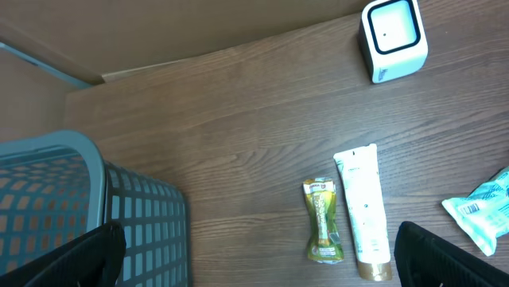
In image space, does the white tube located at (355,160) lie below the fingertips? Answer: no
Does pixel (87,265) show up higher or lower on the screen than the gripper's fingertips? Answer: lower
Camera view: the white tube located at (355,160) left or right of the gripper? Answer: right
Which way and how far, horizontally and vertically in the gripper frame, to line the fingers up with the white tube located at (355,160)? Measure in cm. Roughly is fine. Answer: right by 17 and down by 15
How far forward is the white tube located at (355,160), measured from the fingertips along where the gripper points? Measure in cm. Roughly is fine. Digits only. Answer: 32
